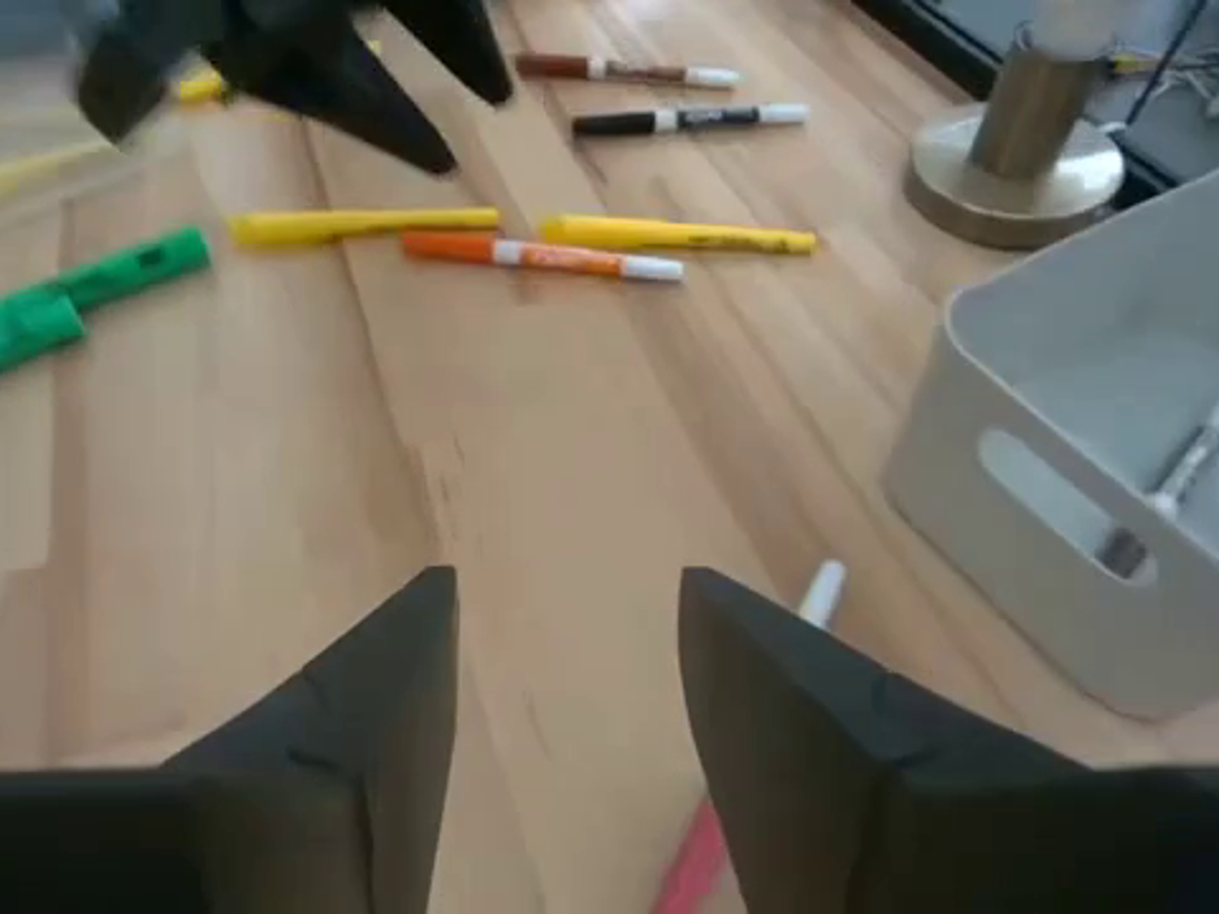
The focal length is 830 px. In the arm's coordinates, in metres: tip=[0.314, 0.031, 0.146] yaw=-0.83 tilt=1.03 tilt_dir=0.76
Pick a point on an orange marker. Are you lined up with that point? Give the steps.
Orange marker: at (450, 245)
Spot straight below the gripper: (554, 879)
Offset right in the picture ≈ -0.040 m
Offset up in the picture ≈ 0.278 m
Picture right, in the arm's axes = (cos(yaw), sin(yaw)) = (cos(-0.83), sin(-0.83)) = (0.675, -0.738)
Picture up, in the arm's axes = (-sin(yaw), cos(yaw)) = (0.738, 0.675)
Move = offset right · picture right + offset up · picture up = -0.040 · (0.675, -0.738) + 0.278 · (0.738, 0.675) = (0.178, 0.217) m
New position = tip + move = (0.314, 0.031) + (0.178, 0.217) = (0.492, 0.248) m
Distance to move = √(0.178² + 0.217²) = 0.281 m
Lined up (within 0.02 m)? 0.281 ≥ 0.02, so no
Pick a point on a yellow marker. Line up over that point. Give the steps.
Yellow marker: at (570, 229)
Spot straight below the gripper: (554, 879)
Offset right in the picture ≈ 0.018 m
Offset up in the picture ≈ 0.287 m
Picture right, in the arm's axes = (cos(yaw), sin(yaw)) = (cos(-0.83), sin(-0.83)) = (0.675, -0.738)
Picture up, in the arm's axes = (-sin(yaw), cos(yaw)) = (0.738, 0.675)
Move = offset right · picture right + offset up · picture up = 0.018 · (0.675, -0.738) + 0.287 · (0.738, 0.675) = (0.224, 0.180) m
New position = tip + move = (0.314, 0.031) + (0.224, 0.180) = (0.538, 0.211) m
Distance to move = √(0.224² + 0.180²) = 0.287 m
Lined up already (within 0.02 m)? 0.287 ≥ 0.02, so no
